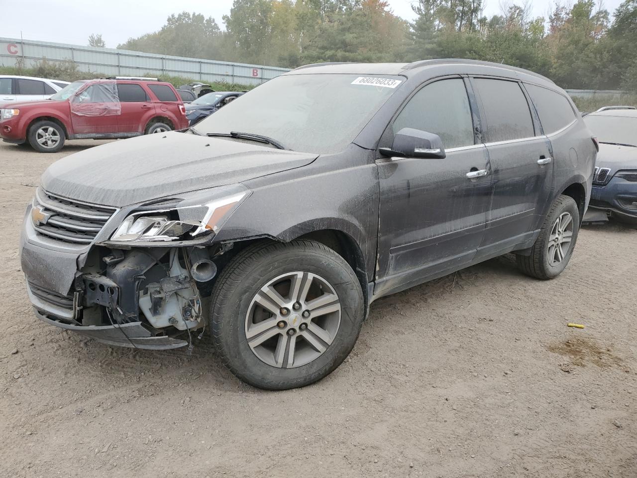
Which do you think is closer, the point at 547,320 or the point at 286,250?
the point at 286,250

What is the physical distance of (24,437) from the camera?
253 cm

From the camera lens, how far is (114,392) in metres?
2.92

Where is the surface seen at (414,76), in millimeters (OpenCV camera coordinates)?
(631, -1061, 3557)

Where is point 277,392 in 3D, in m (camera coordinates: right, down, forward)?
(-0.22, 0.84, 2.99)

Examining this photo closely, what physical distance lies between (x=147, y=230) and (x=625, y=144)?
8.04 meters

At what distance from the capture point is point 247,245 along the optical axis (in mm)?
2840

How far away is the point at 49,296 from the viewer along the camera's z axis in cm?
275

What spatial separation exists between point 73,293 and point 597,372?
3114 millimetres

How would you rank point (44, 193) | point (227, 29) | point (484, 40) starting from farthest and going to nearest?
point (227, 29)
point (484, 40)
point (44, 193)

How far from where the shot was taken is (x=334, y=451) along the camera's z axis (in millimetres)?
2547

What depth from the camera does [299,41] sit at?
246 ft

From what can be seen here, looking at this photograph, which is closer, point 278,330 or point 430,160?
point 278,330

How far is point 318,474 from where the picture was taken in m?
2.40

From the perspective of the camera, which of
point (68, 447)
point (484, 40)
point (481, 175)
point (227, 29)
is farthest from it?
point (227, 29)

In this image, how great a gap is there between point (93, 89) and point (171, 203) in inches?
441

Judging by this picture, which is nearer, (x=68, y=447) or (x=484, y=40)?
(x=68, y=447)

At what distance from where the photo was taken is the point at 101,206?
264cm

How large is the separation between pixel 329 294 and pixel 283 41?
254 feet

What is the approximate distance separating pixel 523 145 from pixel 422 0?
5294 centimetres

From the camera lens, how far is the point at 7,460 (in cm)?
238

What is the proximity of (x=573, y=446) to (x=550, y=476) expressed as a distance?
0.30 meters

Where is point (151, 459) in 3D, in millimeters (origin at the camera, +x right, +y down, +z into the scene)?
(-749, 988, 2436)
